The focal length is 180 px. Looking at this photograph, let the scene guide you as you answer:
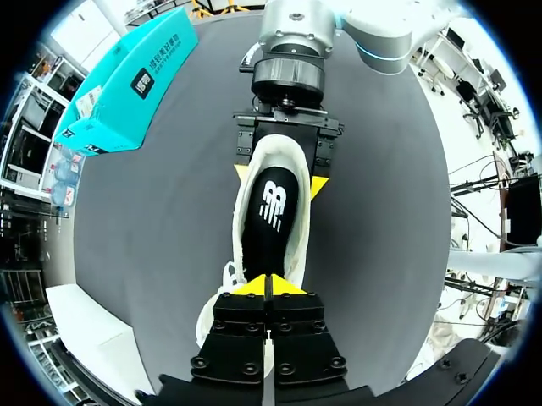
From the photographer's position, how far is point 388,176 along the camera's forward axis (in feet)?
0.838

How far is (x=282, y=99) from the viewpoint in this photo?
0.146 m

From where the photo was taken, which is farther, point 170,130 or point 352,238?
point 170,130

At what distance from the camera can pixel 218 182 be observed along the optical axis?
0.883 ft

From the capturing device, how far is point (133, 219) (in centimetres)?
27.1

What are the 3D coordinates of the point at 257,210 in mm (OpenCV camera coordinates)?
(-15, 4, 223)

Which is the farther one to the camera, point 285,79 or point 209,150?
point 209,150

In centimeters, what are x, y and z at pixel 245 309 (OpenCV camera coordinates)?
(-1.1, 4.6, 7.0)

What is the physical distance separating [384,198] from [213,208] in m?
0.276

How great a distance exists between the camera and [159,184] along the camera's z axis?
0.275 m

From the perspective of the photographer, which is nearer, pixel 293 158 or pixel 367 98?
pixel 293 158

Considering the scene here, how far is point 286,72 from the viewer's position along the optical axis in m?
0.114

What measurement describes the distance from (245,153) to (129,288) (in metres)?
0.349

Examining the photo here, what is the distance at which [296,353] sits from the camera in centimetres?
5.0

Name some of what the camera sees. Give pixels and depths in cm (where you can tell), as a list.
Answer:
- shoe (240,211)
- black insole (273,208): 22.2 cm

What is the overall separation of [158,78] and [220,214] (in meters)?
0.350

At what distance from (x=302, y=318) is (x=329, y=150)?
7.26 inches

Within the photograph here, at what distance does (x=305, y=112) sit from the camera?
0.589 feet
